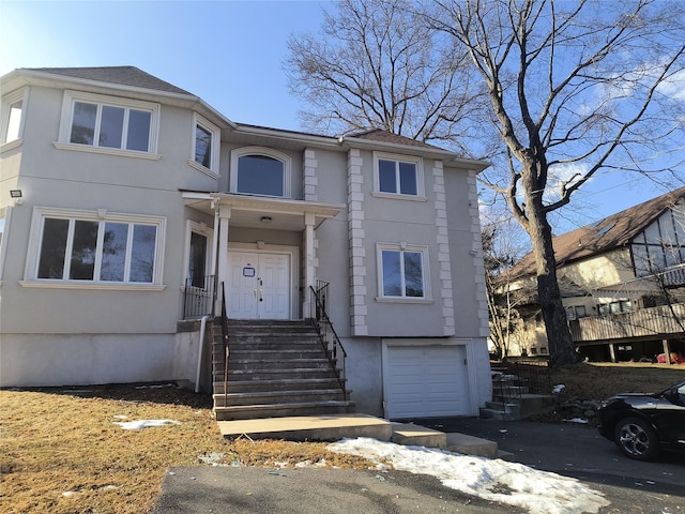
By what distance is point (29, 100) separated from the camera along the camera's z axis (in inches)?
407

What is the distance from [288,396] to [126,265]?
16.4 ft

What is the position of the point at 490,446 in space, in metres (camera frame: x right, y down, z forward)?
(2.20, 2.81, 6.79)

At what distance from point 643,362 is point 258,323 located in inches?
715

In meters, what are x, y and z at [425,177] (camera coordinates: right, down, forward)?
(2.50, -2.41, 13.78)

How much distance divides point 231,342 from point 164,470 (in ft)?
16.1

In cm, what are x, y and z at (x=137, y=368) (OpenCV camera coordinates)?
(-441, 241, 984)

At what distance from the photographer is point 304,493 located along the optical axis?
427 cm

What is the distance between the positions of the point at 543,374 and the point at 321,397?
915 centimetres

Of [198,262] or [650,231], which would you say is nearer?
[198,262]

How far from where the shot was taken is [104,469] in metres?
4.47

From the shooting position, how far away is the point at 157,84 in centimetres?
1162

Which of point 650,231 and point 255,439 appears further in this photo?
point 650,231

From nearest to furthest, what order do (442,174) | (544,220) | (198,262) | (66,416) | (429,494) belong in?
(429,494)
(66,416)
(198,262)
(442,174)
(544,220)

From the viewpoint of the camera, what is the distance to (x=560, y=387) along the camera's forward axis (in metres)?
13.0

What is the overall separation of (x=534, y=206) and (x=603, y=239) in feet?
42.8

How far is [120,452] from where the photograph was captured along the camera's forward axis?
200 inches

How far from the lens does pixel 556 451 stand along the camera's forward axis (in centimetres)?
814

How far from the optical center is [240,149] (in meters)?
12.7

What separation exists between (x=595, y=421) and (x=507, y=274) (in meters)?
14.7

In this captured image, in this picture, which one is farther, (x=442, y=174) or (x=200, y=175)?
(x=442, y=174)

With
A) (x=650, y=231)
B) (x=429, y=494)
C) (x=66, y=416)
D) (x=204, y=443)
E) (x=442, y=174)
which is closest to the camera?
(x=429, y=494)

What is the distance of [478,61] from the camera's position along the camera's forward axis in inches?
711
